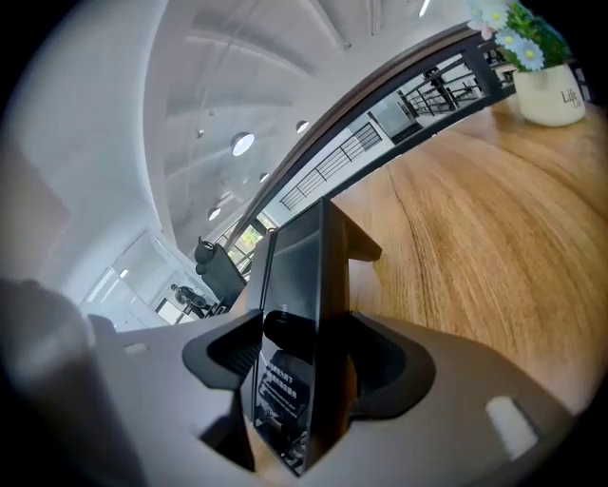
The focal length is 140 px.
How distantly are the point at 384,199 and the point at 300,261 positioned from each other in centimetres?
22.1

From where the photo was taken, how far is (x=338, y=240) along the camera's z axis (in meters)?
0.111

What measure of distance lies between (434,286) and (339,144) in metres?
5.778

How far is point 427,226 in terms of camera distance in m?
0.134

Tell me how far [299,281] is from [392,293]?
89mm

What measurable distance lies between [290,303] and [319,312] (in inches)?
1.04

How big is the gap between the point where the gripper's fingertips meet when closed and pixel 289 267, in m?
0.035

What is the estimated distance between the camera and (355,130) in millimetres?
3944

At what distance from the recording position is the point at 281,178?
0.603m

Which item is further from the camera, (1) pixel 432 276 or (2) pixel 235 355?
(1) pixel 432 276

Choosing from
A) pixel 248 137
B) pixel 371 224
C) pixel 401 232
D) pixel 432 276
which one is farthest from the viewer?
pixel 248 137

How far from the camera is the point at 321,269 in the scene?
0.100 m

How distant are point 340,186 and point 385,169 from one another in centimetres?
23.4

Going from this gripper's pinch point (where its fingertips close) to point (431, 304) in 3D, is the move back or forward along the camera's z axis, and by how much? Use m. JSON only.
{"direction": "back", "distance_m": 0.022}

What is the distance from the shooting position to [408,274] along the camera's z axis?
11.9 centimetres

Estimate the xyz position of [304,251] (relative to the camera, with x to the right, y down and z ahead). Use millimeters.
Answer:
(-1, 7, 113)

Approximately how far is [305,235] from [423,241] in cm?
12.6

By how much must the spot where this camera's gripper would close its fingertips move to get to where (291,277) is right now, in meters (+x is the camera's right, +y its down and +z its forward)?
(-0.005, -0.025, 0.007)

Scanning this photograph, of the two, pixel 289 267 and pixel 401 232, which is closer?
pixel 289 267

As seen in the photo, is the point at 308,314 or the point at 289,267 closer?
the point at 308,314

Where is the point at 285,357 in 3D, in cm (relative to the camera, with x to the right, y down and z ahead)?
(-1.6, 8.7, 9.2)

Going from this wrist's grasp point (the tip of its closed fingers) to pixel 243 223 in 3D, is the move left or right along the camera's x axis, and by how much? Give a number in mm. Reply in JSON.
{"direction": "left", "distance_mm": 421}

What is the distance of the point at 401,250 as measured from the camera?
0.143 m

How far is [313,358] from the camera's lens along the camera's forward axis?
0.078 meters

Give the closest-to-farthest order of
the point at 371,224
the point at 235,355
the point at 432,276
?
the point at 235,355 → the point at 432,276 → the point at 371,224

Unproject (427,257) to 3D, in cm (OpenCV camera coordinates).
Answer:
(11.6, 1.4, 11.4)

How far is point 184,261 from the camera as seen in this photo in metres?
2.103
